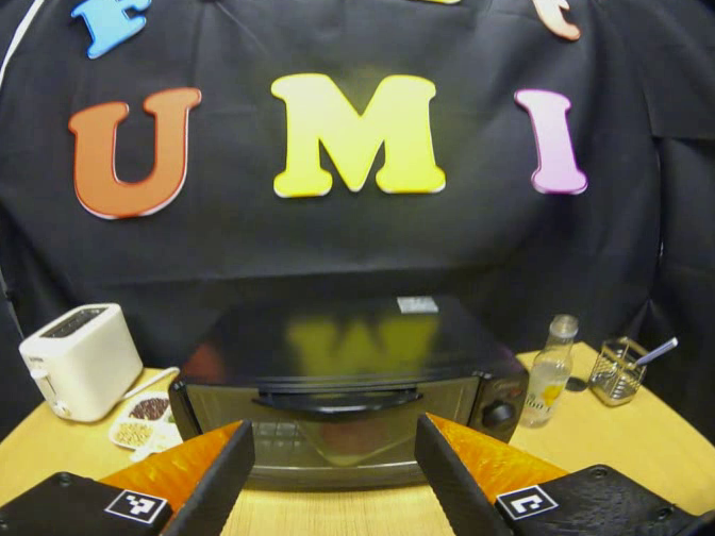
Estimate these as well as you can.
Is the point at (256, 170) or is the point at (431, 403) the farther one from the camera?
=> the point at (256, 170)
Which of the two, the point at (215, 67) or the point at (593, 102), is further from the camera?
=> the point at (593, 102)
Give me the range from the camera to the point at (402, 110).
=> approx. 0.620 metres
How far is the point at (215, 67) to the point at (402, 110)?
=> approx. 0.398 metres
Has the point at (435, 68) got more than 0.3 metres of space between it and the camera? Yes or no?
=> yes
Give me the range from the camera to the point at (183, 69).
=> approx. 0.515 metres
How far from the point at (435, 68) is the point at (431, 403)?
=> approx. 0.721 metres
